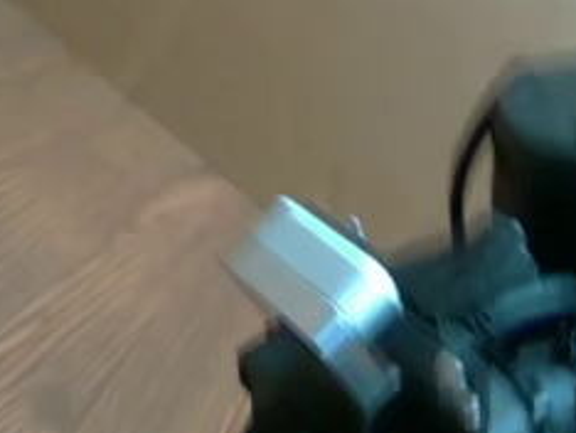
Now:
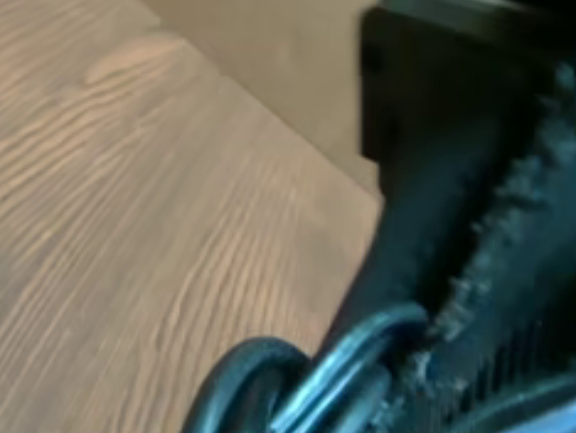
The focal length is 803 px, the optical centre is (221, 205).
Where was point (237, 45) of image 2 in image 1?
[273, 188]
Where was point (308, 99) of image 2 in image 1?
hidden
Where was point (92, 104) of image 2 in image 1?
[141, 246]
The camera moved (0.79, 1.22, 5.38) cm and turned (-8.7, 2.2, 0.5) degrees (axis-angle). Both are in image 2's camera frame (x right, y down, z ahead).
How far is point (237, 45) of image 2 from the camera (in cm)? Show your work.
Same point in image 1: (273, 188)
Lens distortion: small
With the camera's turn undone = (273, 188) rotated by (8.7, -2.2, -0.5) degrees = (242, 64)
Parallax in y = 64 - 45 = 19 px
Pixels from centre = 64 - 205 = -141 px
Depth = (focal length * move down - pixels from centre * move ahead) / parallax = (803 * 1.22 - (-141) * 5.38) / 19 = (979.66 - (-758.58)) / 19 = 1738.24 / 19 = 91.5 cm
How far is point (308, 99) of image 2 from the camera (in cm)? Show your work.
Same point in image 1: hidden, so can't triangulate
Depth by eye: about 91.9 cm
